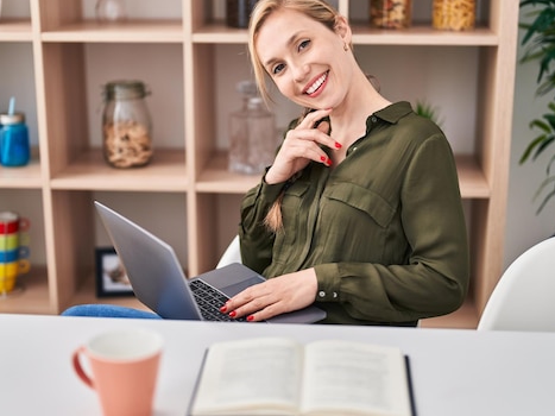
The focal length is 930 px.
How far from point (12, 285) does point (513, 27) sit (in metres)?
1.67

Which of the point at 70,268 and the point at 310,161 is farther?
the point at 70,268

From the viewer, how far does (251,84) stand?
9.01ft

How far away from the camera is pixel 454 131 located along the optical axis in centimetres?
289

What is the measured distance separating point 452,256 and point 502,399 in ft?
1.73

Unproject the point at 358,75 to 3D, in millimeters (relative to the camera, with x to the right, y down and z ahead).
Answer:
(154, -253, 1788)

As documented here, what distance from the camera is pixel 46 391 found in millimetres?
1136

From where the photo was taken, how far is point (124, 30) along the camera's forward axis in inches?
102

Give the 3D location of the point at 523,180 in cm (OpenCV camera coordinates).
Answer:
(76, -9, 290)

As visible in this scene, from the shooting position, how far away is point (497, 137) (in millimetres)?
2489

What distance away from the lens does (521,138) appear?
9.38ft

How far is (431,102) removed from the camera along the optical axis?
288cm

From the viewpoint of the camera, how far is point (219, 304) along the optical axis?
162cm

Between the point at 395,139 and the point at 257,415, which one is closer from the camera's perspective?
the point at 257,415

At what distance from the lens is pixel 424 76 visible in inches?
113

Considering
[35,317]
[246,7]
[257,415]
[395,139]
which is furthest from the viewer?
[246,7]

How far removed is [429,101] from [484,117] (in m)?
0.23

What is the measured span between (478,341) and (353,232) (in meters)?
0.46

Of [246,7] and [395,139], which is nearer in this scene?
[395,139]

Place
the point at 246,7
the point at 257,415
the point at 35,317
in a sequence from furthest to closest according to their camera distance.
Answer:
the point at 246,7
the point at 35,317
the point at 257,415

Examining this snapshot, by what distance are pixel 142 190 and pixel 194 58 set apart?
445mm

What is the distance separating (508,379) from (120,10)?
1.93m

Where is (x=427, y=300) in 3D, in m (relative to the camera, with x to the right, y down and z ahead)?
(0.26, 0.16, 1.65)
